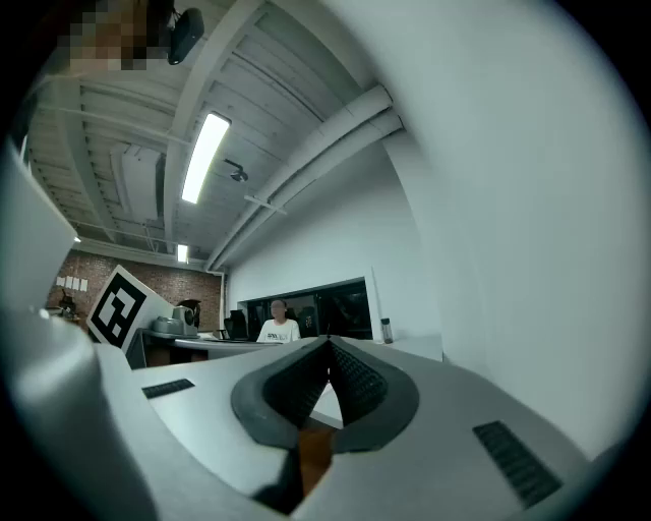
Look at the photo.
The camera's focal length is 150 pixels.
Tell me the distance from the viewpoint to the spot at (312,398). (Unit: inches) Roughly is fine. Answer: 3 inches
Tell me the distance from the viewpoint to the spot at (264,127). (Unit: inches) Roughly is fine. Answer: 54 inches
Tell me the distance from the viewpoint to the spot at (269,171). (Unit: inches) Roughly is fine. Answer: 78 inches
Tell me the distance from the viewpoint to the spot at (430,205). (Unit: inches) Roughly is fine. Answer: 34 inches
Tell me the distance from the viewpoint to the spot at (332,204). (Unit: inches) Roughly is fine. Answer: 76 inches
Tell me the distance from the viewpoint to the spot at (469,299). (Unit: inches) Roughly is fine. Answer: 24 inches
